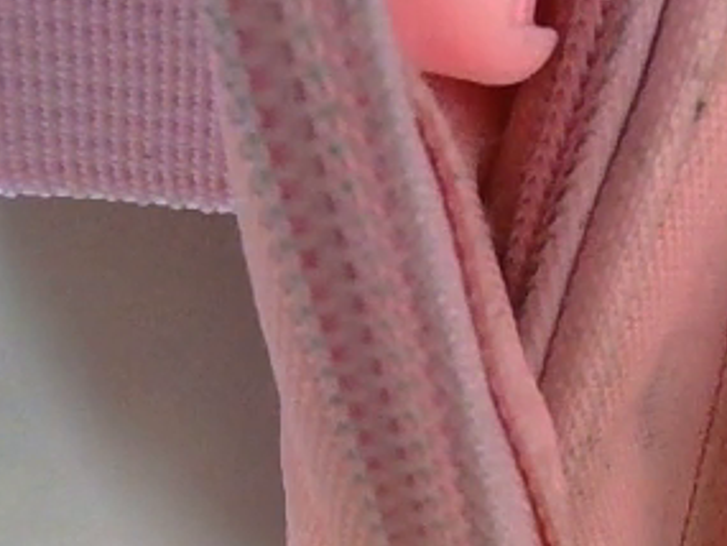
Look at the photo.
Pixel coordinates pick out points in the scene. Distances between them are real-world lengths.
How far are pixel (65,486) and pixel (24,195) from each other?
31 mm
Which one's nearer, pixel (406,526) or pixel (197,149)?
pixel (406,526)
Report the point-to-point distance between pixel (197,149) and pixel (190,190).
4 mm
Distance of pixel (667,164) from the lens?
95 mm
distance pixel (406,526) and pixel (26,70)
52 mm
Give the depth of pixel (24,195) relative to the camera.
96 mm
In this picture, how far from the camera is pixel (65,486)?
107 mm
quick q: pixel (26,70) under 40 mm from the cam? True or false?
false
